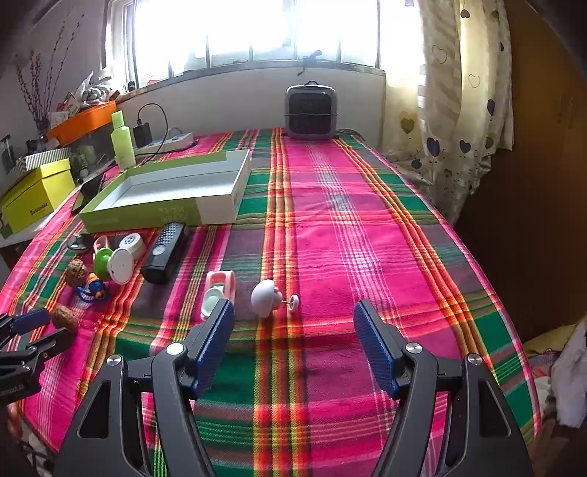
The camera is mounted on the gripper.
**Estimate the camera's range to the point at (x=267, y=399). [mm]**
about 109 mm

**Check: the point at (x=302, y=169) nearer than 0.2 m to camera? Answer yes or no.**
no

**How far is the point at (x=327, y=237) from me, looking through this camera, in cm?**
about 21.6 cm

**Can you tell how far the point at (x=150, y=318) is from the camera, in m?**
about 0.148 m

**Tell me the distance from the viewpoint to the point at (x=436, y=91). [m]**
about 0.370 m

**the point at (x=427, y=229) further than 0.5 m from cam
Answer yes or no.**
no

